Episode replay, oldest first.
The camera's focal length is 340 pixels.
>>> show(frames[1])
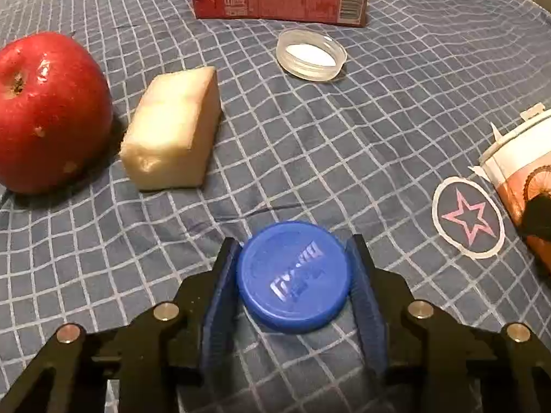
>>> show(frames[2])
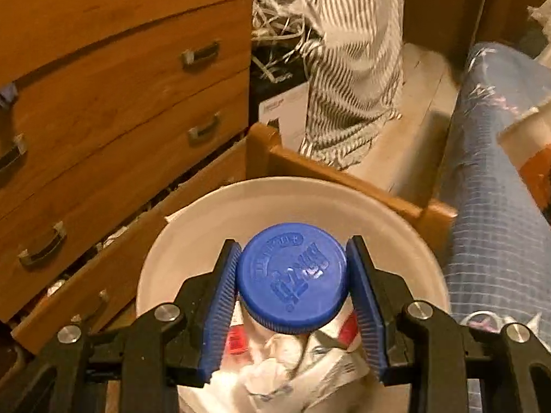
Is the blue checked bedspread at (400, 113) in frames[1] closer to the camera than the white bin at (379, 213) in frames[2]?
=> Yes
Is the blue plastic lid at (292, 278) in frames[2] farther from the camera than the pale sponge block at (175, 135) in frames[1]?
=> No
